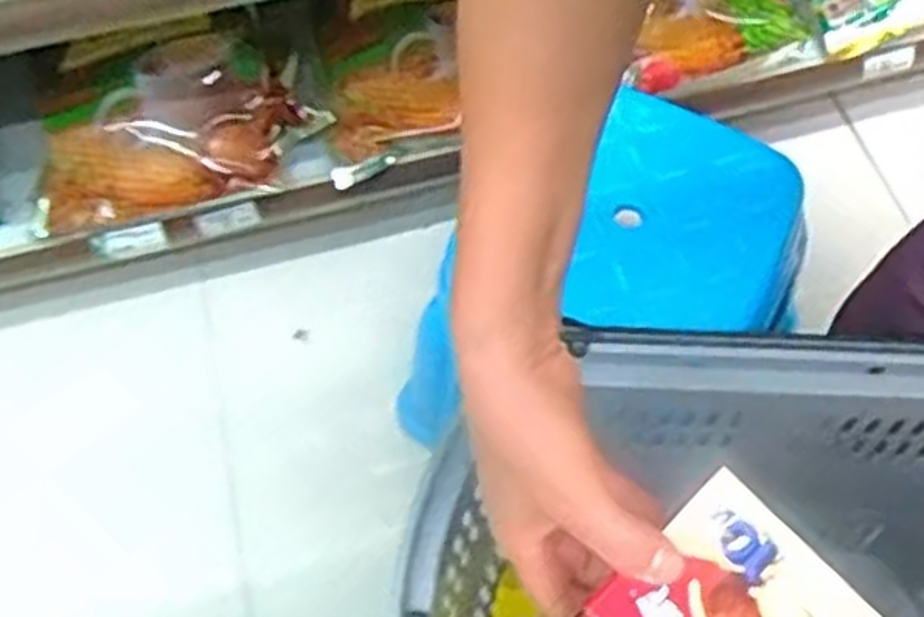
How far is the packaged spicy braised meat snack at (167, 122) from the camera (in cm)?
102.7
